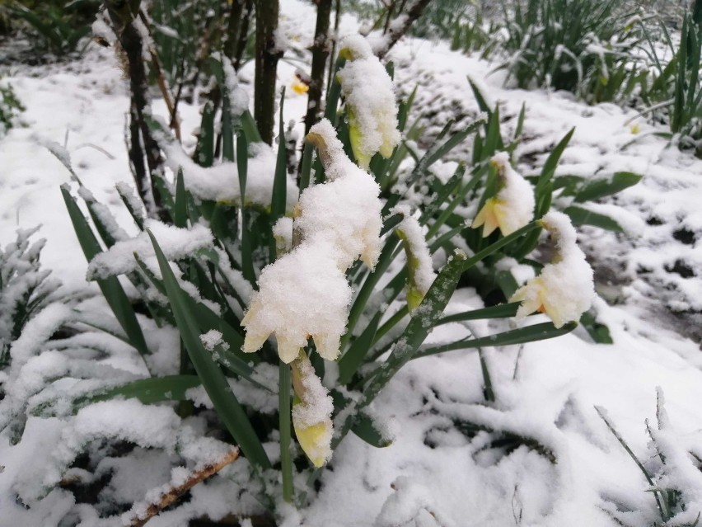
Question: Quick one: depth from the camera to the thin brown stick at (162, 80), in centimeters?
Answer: The depth is 58.2 centimeters.

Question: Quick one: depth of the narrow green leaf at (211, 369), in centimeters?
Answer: The depth is 37.4 centimeters.

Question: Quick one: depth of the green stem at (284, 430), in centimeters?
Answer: The depth is 35.3 centimeters.

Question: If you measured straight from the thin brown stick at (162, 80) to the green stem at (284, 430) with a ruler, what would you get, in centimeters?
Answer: roughly 41.1 centimeters

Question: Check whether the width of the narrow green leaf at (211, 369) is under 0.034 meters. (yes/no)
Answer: yes

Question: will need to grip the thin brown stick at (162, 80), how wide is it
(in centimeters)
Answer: Around 0.7 centimeters across.

